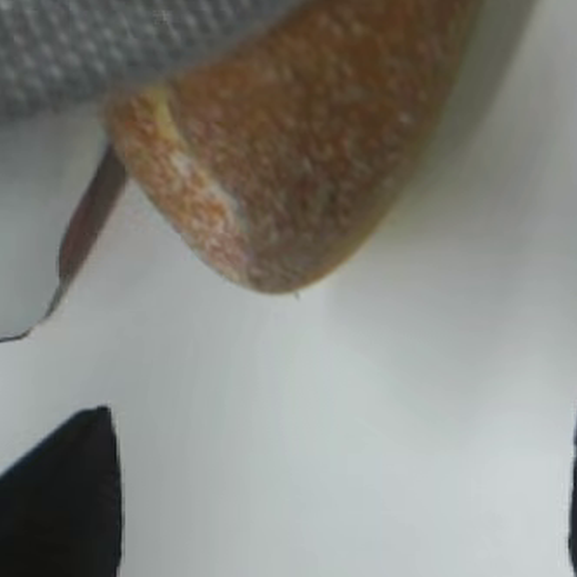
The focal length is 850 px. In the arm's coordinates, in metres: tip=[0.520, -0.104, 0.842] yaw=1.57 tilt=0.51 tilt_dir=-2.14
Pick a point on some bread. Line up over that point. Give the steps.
Bread: at (313, 126)
Going straight down, the gripper lands at: (464, 365)
Gap right in the picture ≈ -0.006 m
Gap up in the picture ≈ 0.047 m
Picture right, in the arm's axes = (cos(yaw), sin(yaw)) = (cos(1.57), sin(1.57)) = (0.001, 1.000)
Picture up, in the arm's axes = (-sin(yaw), cos(yaw)) = (-1.000, 0.001)
Move = gap right · picture right + gap up · picture up = -0.006 · (0.001, 1.000) + 0.047 · (-1.000, 0.001) = (-0.047, -0.006) m
Target = tip + move = (0.520, -0.104) + (-0.047, -0.006) = (0.473, -0.110) m
Length of the move = √((-0.047)² + (-0.006)²) = 0.047 m
Lined up before moving (within 0.02 m)? 0.047 ≥ 0.02, so no
